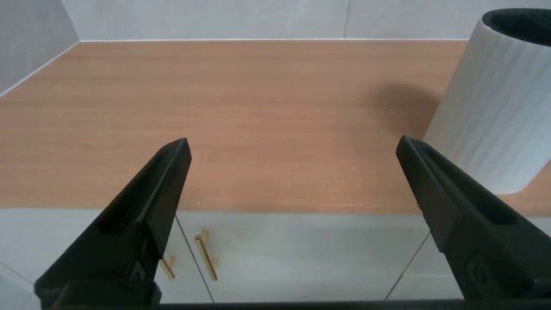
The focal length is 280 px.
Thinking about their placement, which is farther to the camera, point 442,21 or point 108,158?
point 442,21

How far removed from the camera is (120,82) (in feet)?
2.063

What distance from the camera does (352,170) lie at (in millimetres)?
414

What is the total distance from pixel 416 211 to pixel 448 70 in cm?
45.9

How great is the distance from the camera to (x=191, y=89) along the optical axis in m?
0.595

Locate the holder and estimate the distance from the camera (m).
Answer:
(504, 103), 0.301 m

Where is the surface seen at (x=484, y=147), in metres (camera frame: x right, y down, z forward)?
(0.258, -0.012, 0.338)

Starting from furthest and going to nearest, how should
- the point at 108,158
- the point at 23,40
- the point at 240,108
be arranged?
the point at 23,40, the point at 240,108, the point at 108,158

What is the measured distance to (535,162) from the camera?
13.23 inches

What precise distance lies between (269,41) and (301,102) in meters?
0.335

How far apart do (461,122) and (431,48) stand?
51.3 centimetres

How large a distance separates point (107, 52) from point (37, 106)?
0.271 m

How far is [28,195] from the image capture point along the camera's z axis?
0.393 m

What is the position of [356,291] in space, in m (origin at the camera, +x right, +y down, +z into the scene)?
(0.187, 0.298, 0.619)

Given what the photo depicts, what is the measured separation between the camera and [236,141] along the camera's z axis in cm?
46.5

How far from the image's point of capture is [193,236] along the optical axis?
1.418 ft

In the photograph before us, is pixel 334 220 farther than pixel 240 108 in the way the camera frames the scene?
No

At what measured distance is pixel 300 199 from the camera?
0.374 metres
